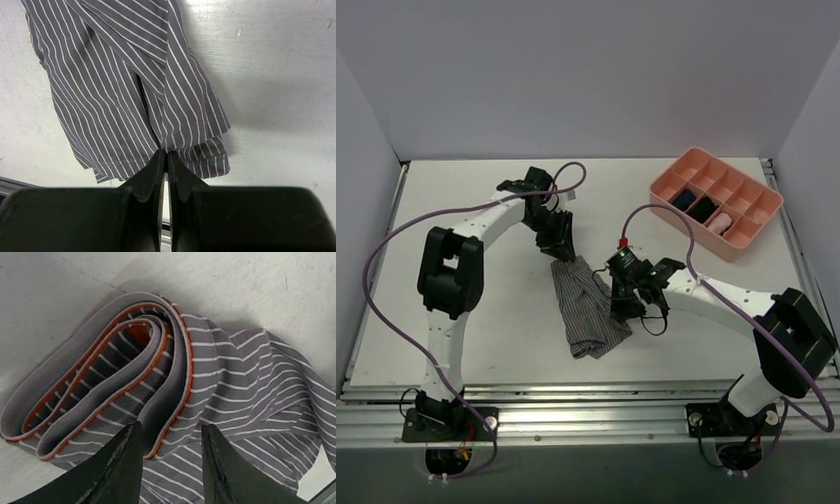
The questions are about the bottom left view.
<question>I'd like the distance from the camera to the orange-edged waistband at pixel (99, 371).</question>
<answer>161 mm.</answer>
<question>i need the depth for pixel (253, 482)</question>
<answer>88 mm.</answer>
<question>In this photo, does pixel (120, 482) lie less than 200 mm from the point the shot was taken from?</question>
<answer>Yes.</answer>
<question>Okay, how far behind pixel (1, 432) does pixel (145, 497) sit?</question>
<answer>70 mm.</answer>
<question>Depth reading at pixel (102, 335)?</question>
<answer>162 mm.</answer>
